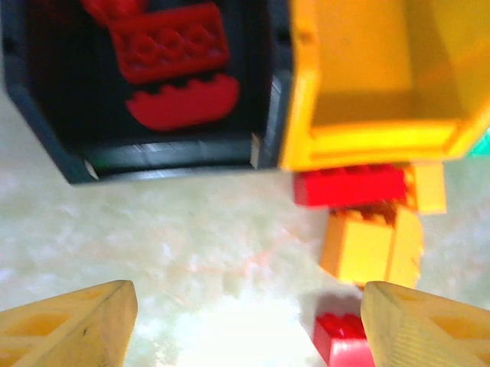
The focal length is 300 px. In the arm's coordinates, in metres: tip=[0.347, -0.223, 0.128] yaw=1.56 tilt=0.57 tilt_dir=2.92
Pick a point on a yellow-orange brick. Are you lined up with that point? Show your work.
Yellow-orange brick: at (372, 249)
Where the gripper would land: (227, 233)
Offset right in the picture ≈ 0.088 m
Offset up in the picture ≈ -0.007 m
Picture right, in the arm's axes = (cos(yaw), sin(yaw)) = (cos(1.56), sin(1.56)) = (0.011, 1.000)
Picture up, in the arm's axes = (-sin(yaw), cos(yaw)) = (-1.000, 0.011)
Move = offset right × picture right + offset up × picture up = 0.088 × (0.011, 1.000) + (-0.007) × (-1.000, 0.011) = (0.008, 0.088) m
Target = tip + move = (0.347, -0.223) + (0.008, 0.088) = (0.355, -0.135) m
Length of the move = √(0.008² + 0.088²) = 0.088 m
Lined up (within 0.02 m)? 0.088 ≥ 0.02, so no
